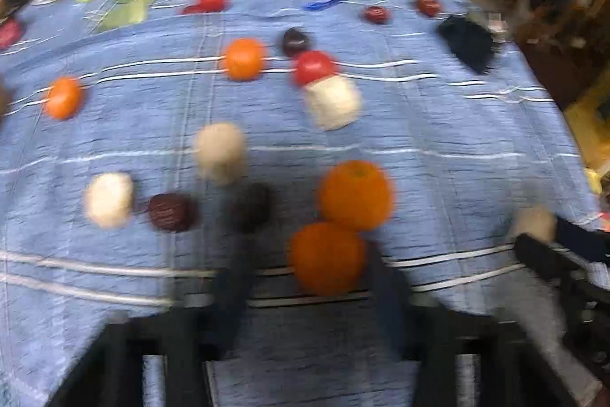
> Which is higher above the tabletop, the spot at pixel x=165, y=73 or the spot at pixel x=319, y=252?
The spot at pixel x=319, y=252 is higher.
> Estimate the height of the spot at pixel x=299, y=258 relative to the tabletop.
It's 19 mm up.
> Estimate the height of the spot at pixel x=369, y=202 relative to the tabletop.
It's 25 mm up.
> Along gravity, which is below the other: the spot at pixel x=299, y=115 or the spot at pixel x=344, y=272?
The spot at pixel x=299, y=115 is lower.
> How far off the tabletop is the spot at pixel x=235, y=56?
It's 18 mm up.
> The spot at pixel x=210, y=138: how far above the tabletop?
Its height is 19 mm.
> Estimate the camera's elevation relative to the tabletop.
It's 129 mm up.
